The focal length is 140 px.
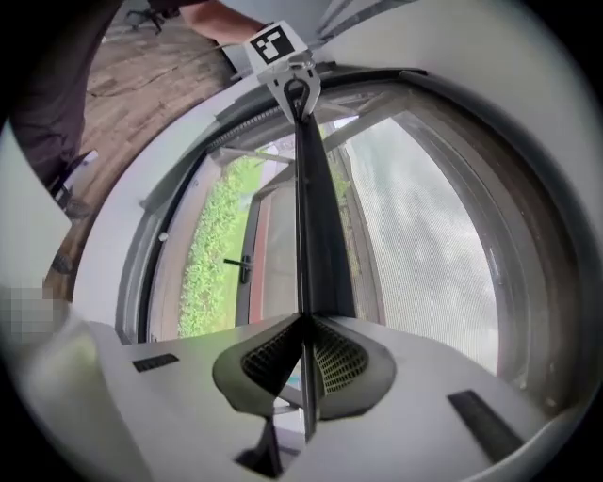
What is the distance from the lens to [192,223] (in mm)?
403

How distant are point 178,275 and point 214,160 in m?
0.47

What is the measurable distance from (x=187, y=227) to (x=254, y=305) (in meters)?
0.36

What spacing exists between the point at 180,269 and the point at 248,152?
1.571 feet

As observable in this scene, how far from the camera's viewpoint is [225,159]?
0.50 meters

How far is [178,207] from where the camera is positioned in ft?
1.10

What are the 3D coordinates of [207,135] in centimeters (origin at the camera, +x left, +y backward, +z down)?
(36.4, -40.0, -41.7)

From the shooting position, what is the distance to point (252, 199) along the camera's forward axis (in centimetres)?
67.4

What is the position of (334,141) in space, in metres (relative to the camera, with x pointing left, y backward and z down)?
(-0.108, -0.416, -0.350)

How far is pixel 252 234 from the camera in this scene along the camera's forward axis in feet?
2.00

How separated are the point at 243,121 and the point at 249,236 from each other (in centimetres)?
44.3

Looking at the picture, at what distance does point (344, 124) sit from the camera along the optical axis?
1.235ft

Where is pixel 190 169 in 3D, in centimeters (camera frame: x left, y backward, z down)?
(39.7, -38.9, -26.3)

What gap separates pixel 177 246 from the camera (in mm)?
336

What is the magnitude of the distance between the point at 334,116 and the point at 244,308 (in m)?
0.75

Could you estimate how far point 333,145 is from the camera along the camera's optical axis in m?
0.42

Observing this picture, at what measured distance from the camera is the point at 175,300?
0.31 m
